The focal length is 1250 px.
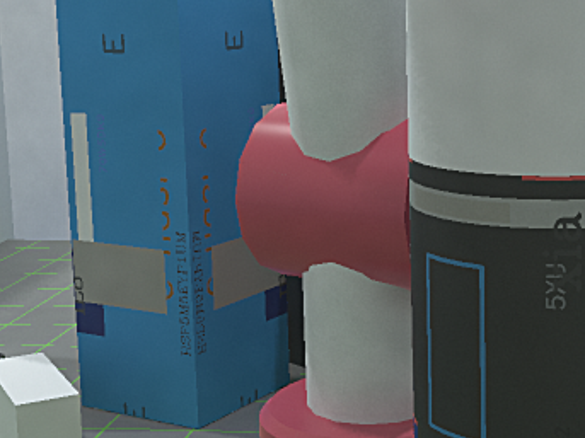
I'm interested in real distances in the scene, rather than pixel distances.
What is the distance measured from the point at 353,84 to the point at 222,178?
148mm

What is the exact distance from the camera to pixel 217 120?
58.4 centimetres

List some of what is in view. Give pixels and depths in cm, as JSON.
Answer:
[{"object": "box", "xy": [167, 198], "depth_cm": 57.8}, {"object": "block", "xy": [33, 413], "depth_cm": 55.2}]

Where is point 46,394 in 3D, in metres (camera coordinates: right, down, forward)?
(-0.105, 0.075, 0.560)

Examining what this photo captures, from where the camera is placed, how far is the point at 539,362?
1.099 ft

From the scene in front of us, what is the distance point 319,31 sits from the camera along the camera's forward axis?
454 mm

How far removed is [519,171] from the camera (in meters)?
0.327

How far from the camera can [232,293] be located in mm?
605

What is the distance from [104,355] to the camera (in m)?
0.619

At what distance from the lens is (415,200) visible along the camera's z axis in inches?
14.18

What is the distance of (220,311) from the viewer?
599mm

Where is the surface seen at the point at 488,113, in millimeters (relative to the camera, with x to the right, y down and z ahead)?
(52, -28, 328)
